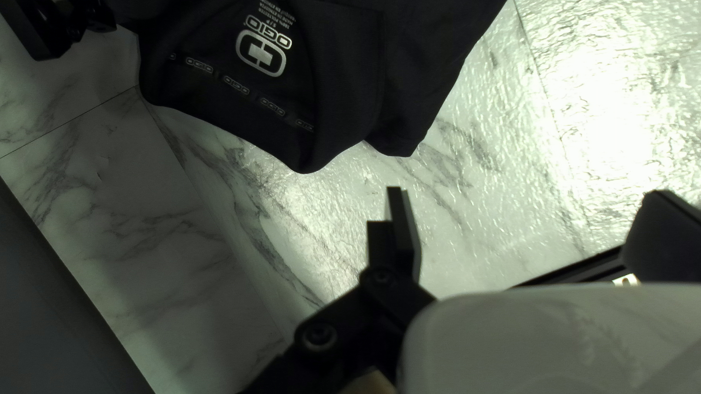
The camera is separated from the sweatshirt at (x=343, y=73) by 0.276m.
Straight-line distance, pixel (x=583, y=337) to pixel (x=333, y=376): 0.053m.
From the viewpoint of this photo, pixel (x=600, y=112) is 0.323m away.
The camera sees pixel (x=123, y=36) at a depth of 0.319m.
